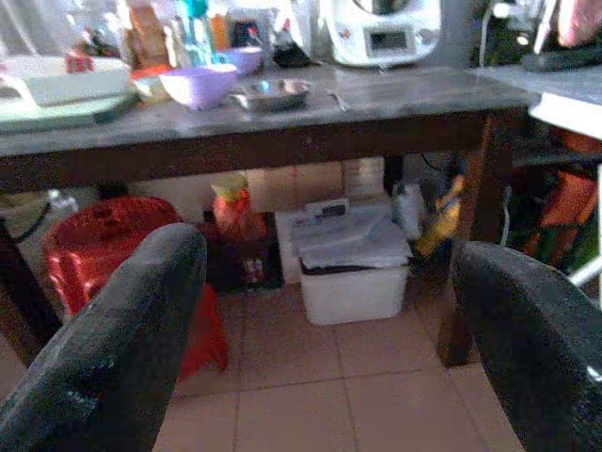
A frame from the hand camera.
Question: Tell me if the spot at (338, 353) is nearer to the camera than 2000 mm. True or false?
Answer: true

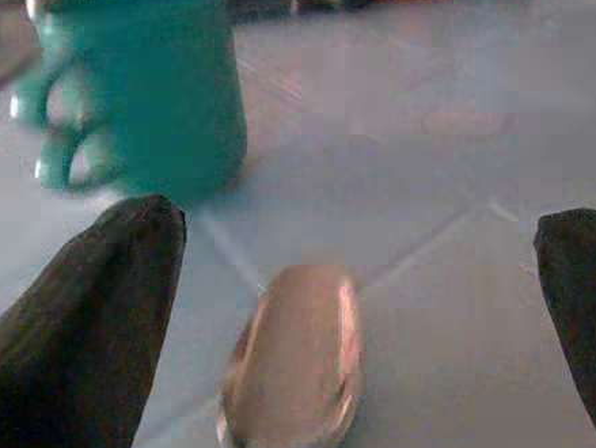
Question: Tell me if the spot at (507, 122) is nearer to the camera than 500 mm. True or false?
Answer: true

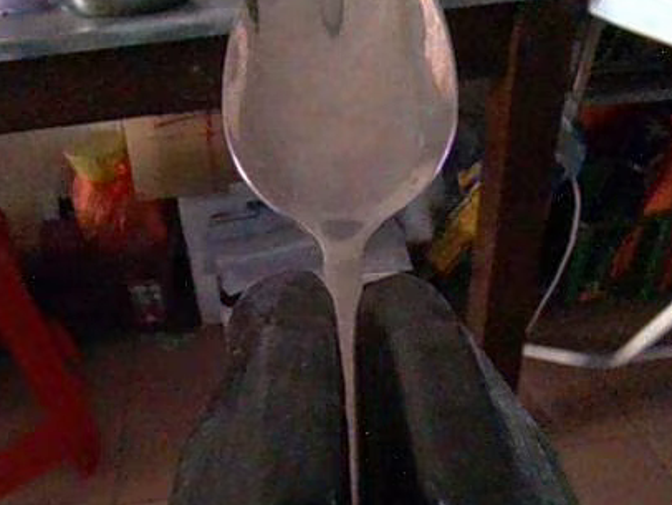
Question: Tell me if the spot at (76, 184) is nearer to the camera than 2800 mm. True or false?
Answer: true

